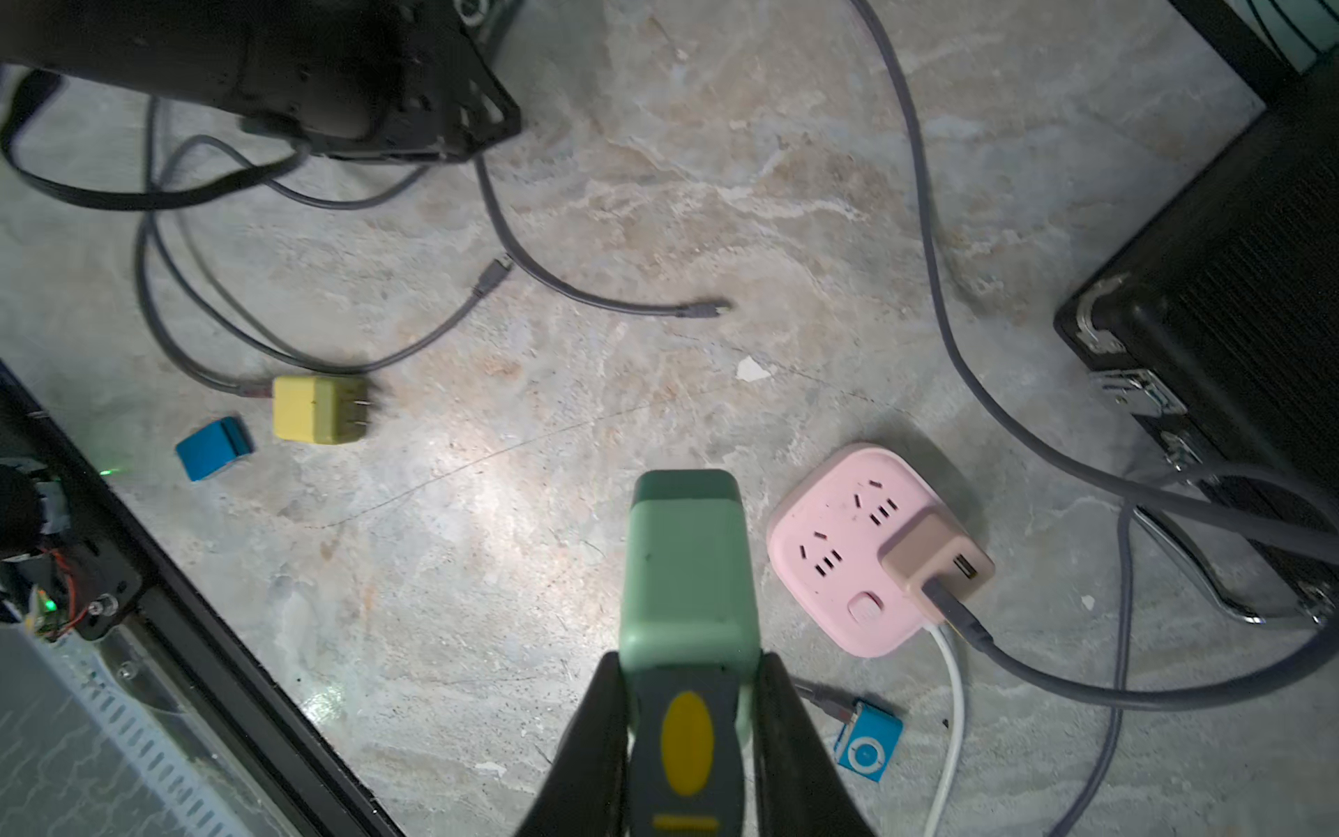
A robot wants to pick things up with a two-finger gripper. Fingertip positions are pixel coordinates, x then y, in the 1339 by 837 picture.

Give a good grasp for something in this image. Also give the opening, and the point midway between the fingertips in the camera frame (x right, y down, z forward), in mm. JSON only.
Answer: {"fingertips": [[323, 354], [336, 463]], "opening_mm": 70, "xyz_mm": [-241, -3, 322]}

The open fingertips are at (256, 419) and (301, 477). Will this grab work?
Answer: No

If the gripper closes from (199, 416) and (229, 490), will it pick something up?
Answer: Yes

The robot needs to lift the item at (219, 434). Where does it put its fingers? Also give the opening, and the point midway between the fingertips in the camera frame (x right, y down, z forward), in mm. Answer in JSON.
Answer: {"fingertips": [[204, 417], [236, 483]], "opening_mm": 50, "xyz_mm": [-330, 24, 335]}

